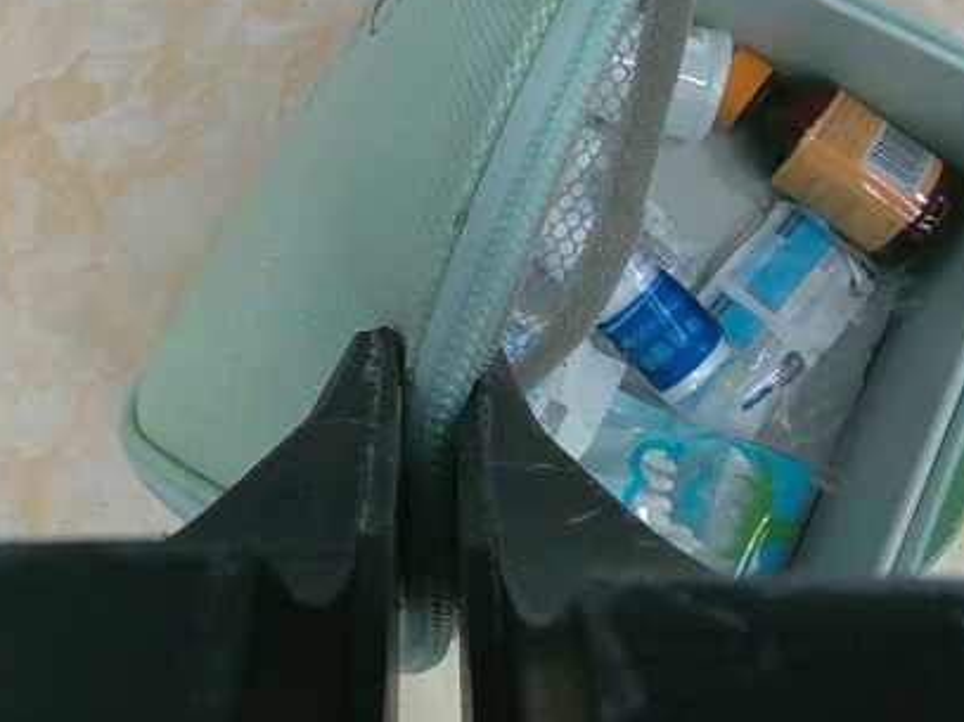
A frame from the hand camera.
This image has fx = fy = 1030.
If someone at the camera is told to take the rightmost of the two, which do they pick, the brown bottle at pixel (849, 164) or the lid at pixel (380, 235)? Answer: The brown bottle.
Would a camera move just long enough to touch the lid at pixel (380, 235) be too short to touch the brown bottle at pixel (849, 164)? Answer: Yes.
Suppose the picture is shown in a mirror. Does the brown bottle at pixel (849, 164) then appear on the left? Answer: Yes.
